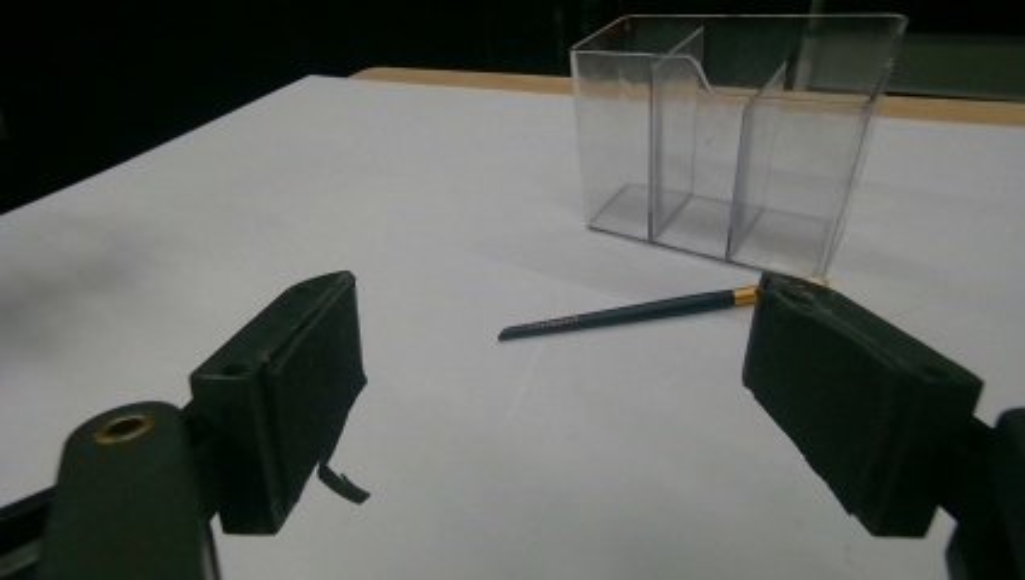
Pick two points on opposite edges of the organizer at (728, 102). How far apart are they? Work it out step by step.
Actual size: about 12.4 cm
Edges: (581, 145), (864, 145)
Size in pixels = 864 - 581 = 283 px
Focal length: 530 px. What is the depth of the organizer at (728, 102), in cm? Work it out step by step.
Distance = focal length * actual size / size in pixels = 530 * 12.4 / 283 = 23.2 cm
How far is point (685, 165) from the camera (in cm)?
24.6
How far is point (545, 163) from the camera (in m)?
0.386
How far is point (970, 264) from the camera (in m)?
0.241
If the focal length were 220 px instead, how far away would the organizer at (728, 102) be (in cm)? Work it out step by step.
Distance = focal length * actual size / size in pixels = 220 * 12.4 / 283 = 9.6 cm
